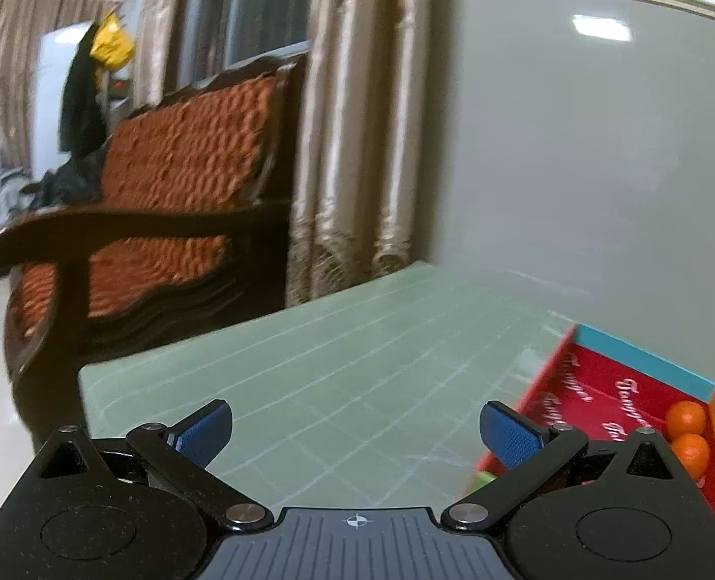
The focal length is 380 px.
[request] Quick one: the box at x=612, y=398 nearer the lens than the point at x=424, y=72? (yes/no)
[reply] Yes
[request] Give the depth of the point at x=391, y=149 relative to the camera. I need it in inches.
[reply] 24.1
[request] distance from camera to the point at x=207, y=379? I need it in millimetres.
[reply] 280
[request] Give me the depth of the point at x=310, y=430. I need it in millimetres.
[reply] 243
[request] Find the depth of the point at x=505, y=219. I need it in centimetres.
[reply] 58.9
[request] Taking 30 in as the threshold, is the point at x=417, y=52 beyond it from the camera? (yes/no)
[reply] No
